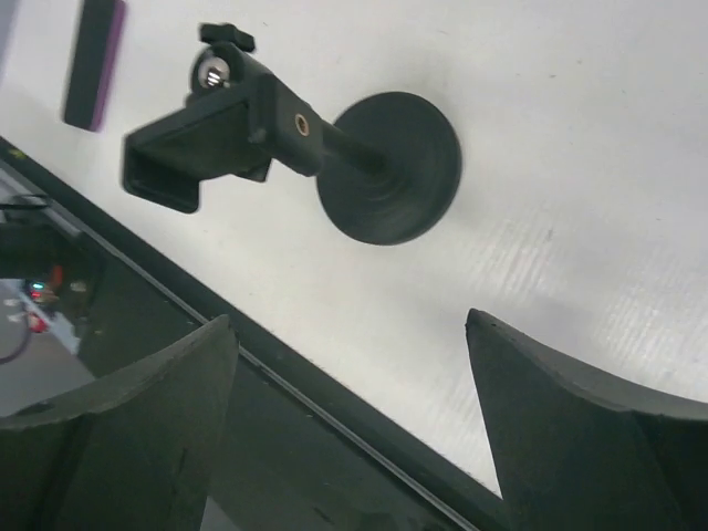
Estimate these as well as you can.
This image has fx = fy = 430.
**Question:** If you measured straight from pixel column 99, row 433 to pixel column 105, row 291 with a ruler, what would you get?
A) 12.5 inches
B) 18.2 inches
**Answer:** B

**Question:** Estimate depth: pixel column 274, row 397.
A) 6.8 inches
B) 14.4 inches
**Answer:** B

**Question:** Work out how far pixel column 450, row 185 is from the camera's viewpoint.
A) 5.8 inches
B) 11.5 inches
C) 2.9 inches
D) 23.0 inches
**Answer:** B

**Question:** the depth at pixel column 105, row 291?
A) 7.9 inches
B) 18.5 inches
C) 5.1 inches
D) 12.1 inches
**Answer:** B

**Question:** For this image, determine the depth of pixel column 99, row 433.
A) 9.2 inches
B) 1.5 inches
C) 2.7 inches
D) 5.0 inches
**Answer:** C

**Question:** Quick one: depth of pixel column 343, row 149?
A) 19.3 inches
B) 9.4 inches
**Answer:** B

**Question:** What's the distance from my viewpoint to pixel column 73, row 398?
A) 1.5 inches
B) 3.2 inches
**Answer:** B

